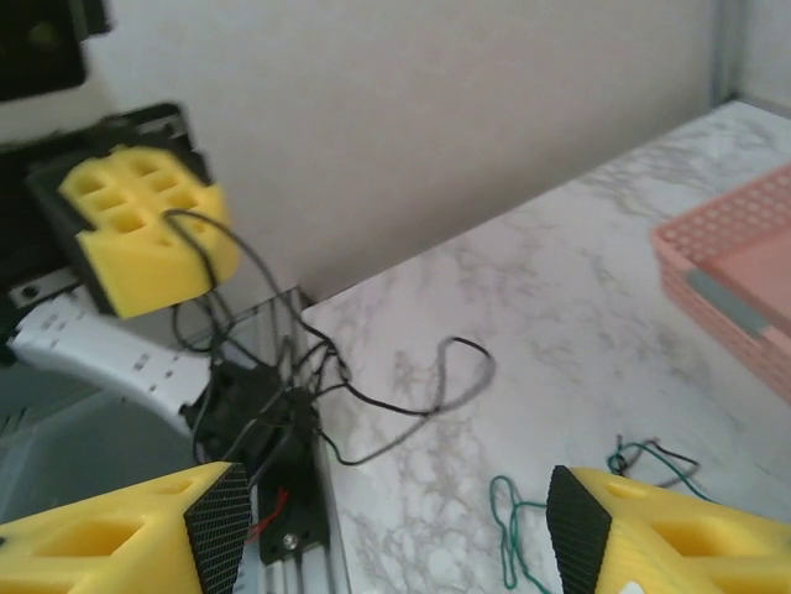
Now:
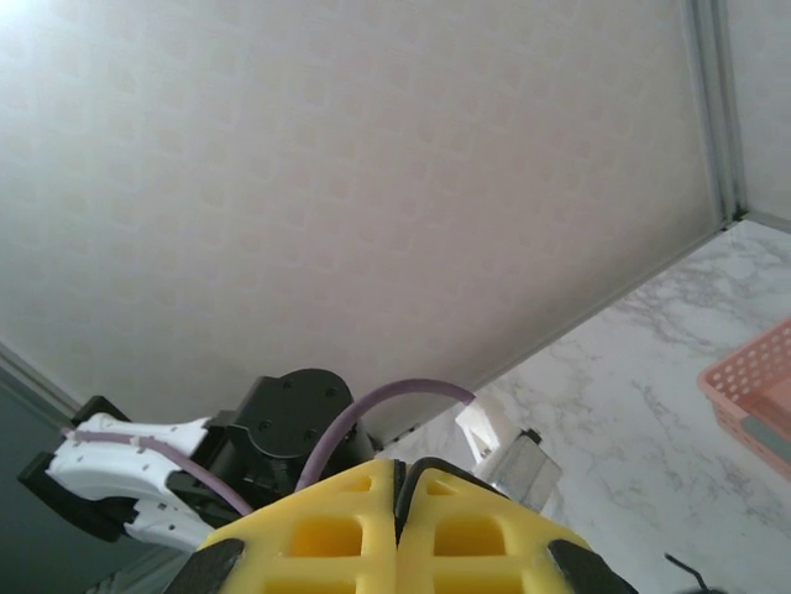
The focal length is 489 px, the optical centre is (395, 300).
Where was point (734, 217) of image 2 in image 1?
[725, 100]
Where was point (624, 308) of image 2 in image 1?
[589, 181]
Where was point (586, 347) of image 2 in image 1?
[542, 216]
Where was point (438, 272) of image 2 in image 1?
[392, 111]
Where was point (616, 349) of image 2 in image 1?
[572, 219]
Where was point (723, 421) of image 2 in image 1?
[667, 285]
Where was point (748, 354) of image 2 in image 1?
[707, 213]
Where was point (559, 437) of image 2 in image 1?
[496, 299]
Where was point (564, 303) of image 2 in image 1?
[528, 175]
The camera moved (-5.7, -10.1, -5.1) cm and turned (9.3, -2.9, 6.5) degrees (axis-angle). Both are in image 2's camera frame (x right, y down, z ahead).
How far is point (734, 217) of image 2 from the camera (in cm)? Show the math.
Same point in image 1: (725, 100)
Lens distortion: small
Without the rotation = (725, 100) rotated by (-9.3, 2.9, -6.5) degrees = (722, 147)
Parallax in y = 147 - 217 = -70 px
Pixels from centre = 147 - 300 = -153 px
Depth = (focal length * move down - pixels from centre * move ahead) / parallax = (489 * (-10.1) - (-153) * (-5.1)) / (-70) = (-4938.9 - 780.3) / (-70) = -5719.2 / (-70) = 81.7 cm
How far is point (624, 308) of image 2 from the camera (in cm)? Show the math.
Same point in image 1: (589, 181)
Lens distortion: small
Without the rotation = (589, 181) rotated by (-9.3, 2.9, -6.5) degrees = (602, 239)
Parallax in y = 239 - 308 = -69 px
Pixels from centre = 239 - 300 = -61 px
Depth = (focal length * move down - pixels from centre * move ahead) / parallax = (489 * (-10.1) - (-61) * (-5.1)) / (-69) = (-4938.9 - 311.1) / (-69) = -5250 / (-69) = 76.1 cm
